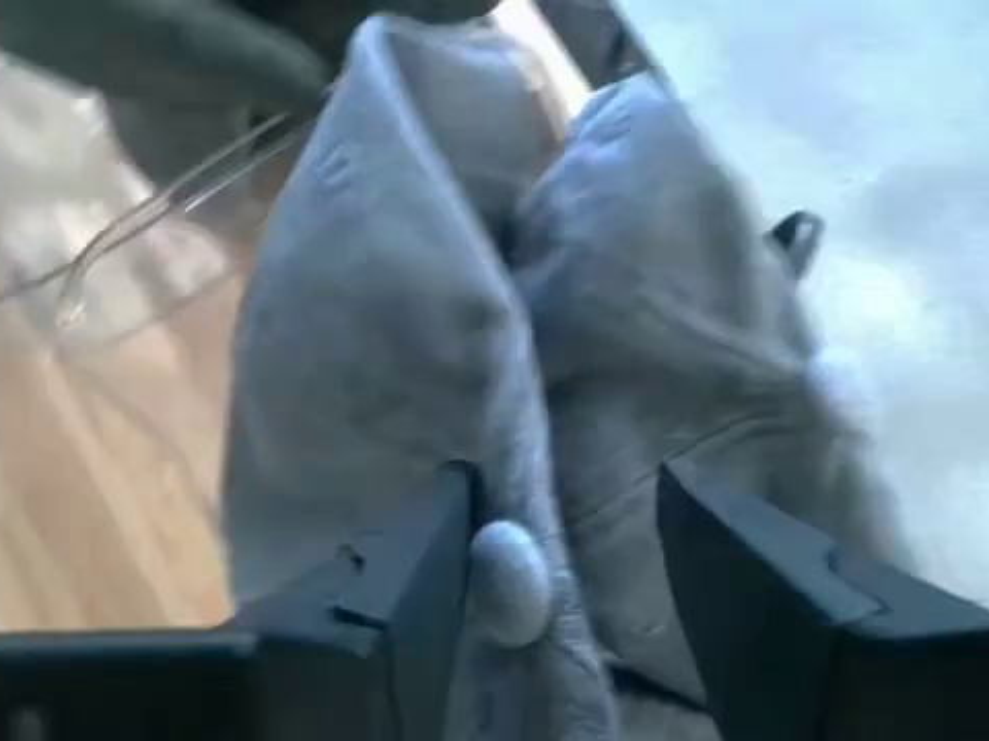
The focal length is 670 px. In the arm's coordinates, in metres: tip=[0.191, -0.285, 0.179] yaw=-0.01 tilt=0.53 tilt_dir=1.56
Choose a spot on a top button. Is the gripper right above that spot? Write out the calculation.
Top button: pixel (503, 581)
Where the gripper would land: (560, 485)
Offset right in the picture ≈ -0.011 m
Offset up in the picture ≈ -0.013 m
Picture right, in the arm's axes = (cos(yaw), sin(yaw)) = (cos(-0.01), sin(-0.01)) = (1.000, -0.010)
Picture up, in the arm's axes = (-sin(yaw), cos(yaw)) = (0.010, 1.000)
Move = offset right × picture right + offset up × picture up = -0.011 × (1.000, -0.010) + (-0.013) × (0.010, 1.000) = (-0.011, -0.013) m
Target = tip + move = (0.191, -0.285) + (-0.011, -0.013) = (0.180, -0.298) m
Distance to move = √((-0.011)² + (-0.013)²) = 0.017 m
Lined up (within 0.02 m)? 0.017 < 0.02, so yes
